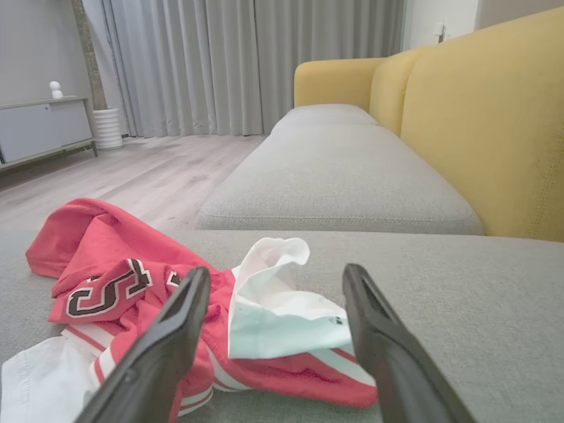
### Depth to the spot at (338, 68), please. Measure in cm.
Looks like 275.8 centimeters.

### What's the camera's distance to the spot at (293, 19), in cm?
The spot at (293, 19) sits about 352.2 centimeters away.

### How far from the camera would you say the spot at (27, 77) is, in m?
2.658 meters from the camera.

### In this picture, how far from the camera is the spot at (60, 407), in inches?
About 7.5 inches from the camera.

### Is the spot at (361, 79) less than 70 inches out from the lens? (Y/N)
N

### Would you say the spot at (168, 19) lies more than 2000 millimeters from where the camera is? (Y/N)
Y

